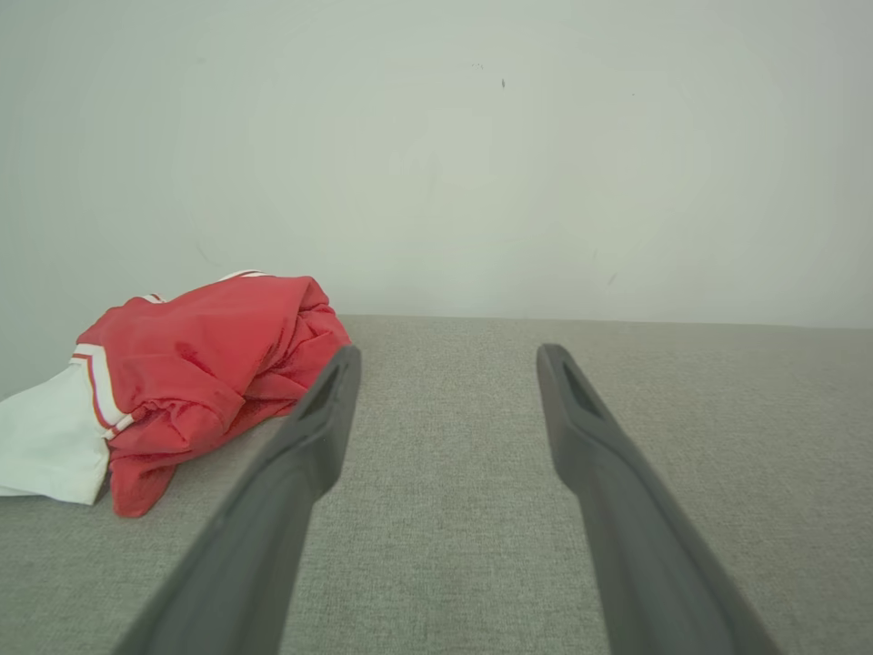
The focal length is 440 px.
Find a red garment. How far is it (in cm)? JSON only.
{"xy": [210, 357], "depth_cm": 25.2}
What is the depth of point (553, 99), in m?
0.54
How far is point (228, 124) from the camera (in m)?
0.53
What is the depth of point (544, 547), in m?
0.23
